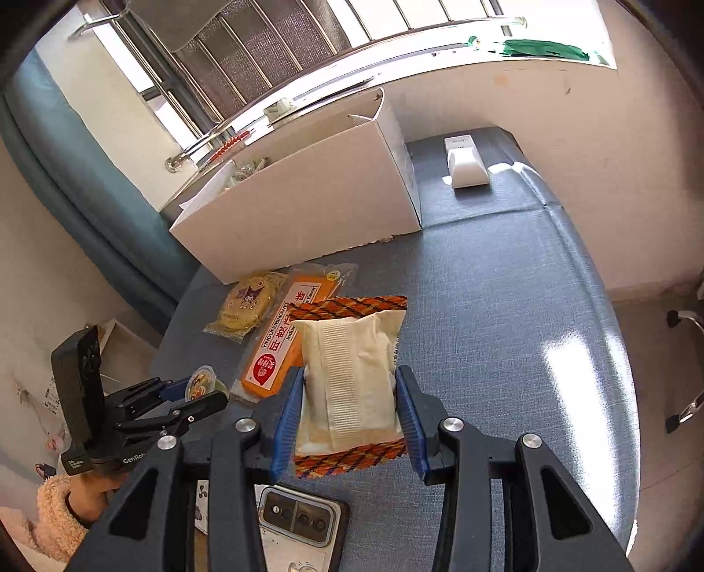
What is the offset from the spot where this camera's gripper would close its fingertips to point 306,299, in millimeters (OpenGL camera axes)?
(-38, 41, -119)

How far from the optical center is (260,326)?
26.7 centimetres

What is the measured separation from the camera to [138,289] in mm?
668

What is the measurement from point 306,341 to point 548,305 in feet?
0.546

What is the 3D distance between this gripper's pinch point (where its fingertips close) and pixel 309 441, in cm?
3.8

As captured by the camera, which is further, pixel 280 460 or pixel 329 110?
pixel 329 110

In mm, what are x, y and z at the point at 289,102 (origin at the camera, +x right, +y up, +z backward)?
(-166, 584, -613)

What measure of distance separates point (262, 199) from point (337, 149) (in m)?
0.089

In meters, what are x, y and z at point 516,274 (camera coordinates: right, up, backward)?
(0.133, 0.024, -0.181)

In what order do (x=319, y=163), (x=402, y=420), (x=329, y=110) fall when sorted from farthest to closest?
(x=329, y=110) → (x=319, y=163) → (x=402, y=420)

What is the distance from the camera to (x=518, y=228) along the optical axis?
0.203m

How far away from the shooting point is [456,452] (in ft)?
0.219

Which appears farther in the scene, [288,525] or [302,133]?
[302,133]

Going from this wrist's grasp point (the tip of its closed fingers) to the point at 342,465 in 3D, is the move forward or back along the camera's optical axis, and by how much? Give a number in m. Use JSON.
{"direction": "back", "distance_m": 0.030}

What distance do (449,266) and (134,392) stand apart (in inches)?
13.17

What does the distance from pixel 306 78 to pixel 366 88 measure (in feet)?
1.780

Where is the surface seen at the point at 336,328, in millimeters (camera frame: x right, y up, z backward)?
(-5, -10, -118)

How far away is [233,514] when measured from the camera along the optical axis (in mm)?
43

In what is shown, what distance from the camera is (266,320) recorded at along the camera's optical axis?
0.871 ft

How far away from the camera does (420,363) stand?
0.180m

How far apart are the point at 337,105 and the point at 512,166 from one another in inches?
10.05

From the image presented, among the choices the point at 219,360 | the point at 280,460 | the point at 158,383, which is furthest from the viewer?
the point at 219,360

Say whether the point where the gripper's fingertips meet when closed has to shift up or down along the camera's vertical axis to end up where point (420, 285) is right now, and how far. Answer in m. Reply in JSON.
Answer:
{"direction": "up", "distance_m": 0.052}

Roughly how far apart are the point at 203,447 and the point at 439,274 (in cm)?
20.4

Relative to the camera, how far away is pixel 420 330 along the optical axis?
0.639 feet

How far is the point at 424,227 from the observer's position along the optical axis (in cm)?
25.7

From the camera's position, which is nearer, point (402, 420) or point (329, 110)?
point (402, 420)
